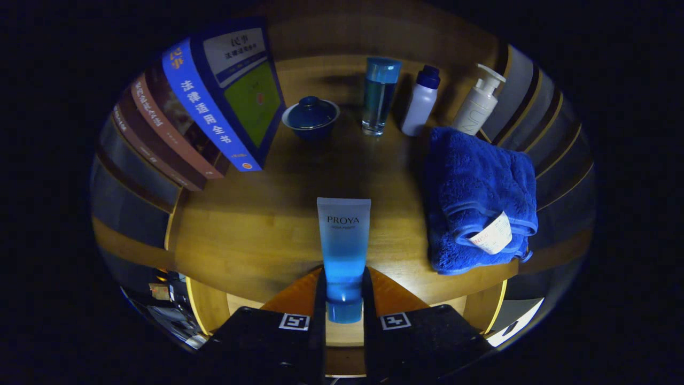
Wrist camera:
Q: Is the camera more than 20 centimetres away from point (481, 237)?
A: No.
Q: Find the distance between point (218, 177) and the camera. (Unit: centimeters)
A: 20.8
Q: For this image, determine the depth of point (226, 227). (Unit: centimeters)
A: 17.9
